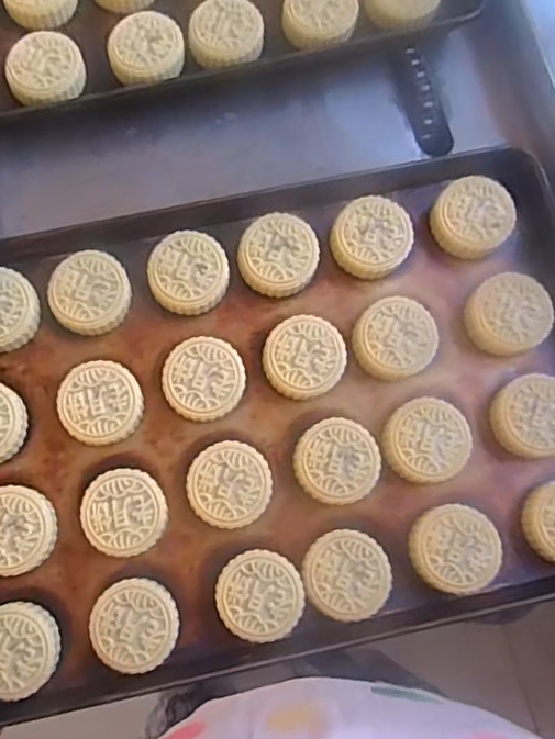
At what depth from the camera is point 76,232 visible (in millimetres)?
587

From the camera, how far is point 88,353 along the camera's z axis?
564mm

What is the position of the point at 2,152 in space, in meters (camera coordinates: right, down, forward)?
(-0.269, -0.209, 0.607)

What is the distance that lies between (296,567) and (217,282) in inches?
10.10

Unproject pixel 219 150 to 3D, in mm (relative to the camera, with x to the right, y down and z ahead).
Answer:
(-60, -211, 629)

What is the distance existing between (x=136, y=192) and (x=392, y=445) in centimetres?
33.8

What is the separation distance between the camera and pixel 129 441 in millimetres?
551

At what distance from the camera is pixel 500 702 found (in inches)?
53.06

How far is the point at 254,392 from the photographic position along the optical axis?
0.574 meters

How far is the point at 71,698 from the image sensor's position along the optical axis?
1.602 ft

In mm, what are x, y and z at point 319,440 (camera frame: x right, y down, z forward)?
(33, 63, 547)

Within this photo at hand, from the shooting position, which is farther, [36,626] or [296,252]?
[296,252]

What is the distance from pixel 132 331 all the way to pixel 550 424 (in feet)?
1.227

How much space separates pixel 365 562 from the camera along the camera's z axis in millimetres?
525

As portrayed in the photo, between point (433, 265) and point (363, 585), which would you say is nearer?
point (363, 585)

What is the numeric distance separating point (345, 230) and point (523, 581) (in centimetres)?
34.2

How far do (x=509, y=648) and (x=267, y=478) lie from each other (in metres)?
1.107

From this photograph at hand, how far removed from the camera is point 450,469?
55.4 centimetres

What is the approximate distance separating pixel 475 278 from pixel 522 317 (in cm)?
6.0

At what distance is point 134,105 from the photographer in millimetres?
636
